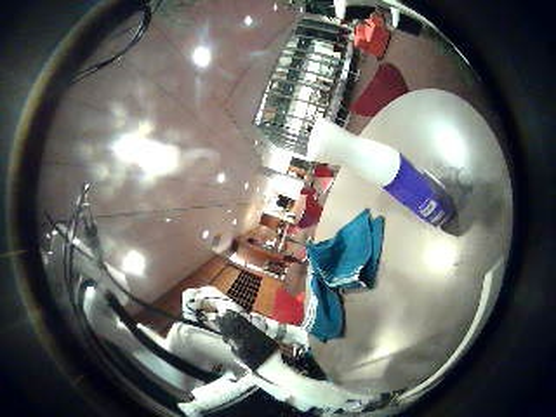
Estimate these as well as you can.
measured depth of the point at <185, 158>: 6.8 feet
depth difference (the point at <249, 282> farther than the point at <332, 204>): 9.9 feet
nearer item, the point at <176, 115> vs the point at <348, 263>: The point at <348, 263>
depth diff the point at <240, 284> - the point at <231, 120>: 2.0 feet
